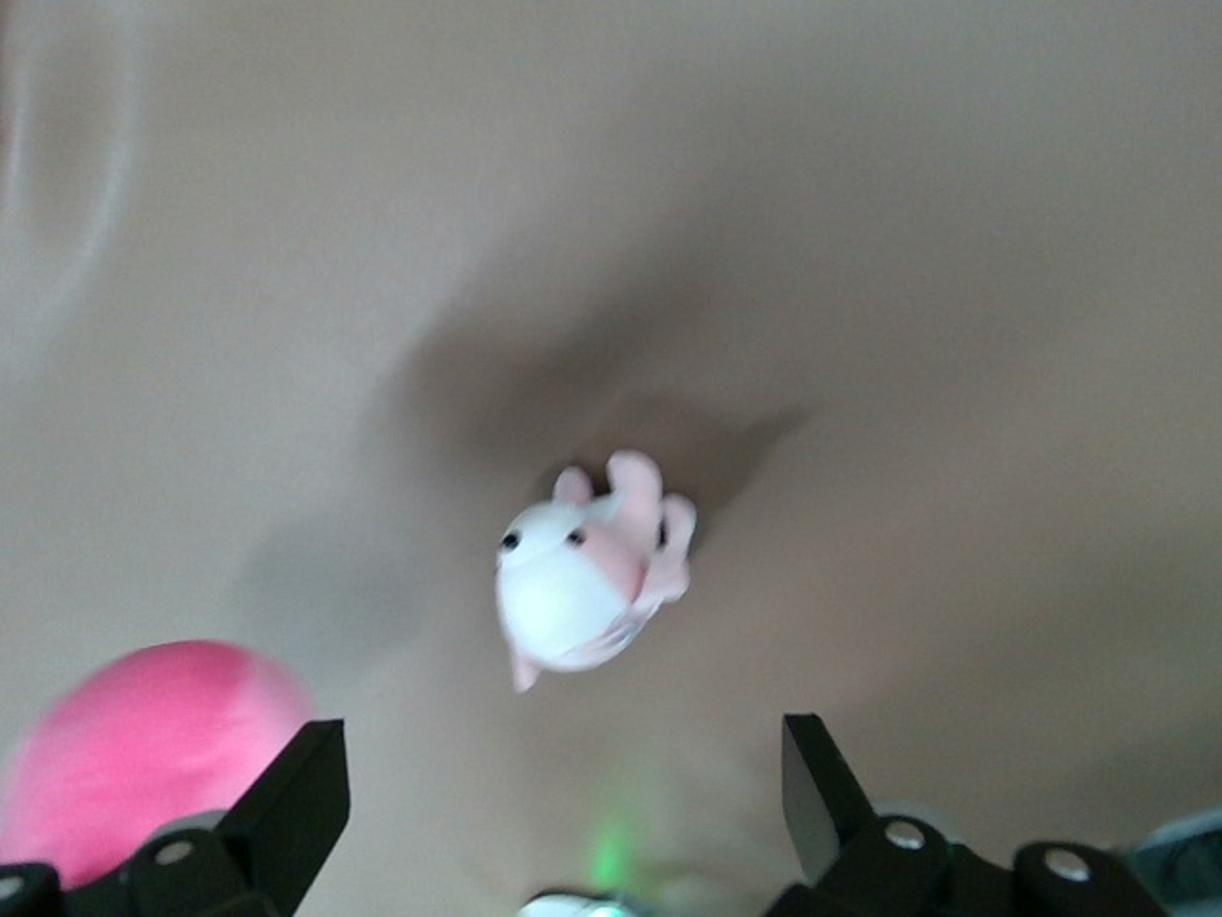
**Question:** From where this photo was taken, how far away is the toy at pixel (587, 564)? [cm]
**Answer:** 47.3

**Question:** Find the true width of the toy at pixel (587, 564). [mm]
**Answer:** 108

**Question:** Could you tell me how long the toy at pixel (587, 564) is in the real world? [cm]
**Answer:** 15.7

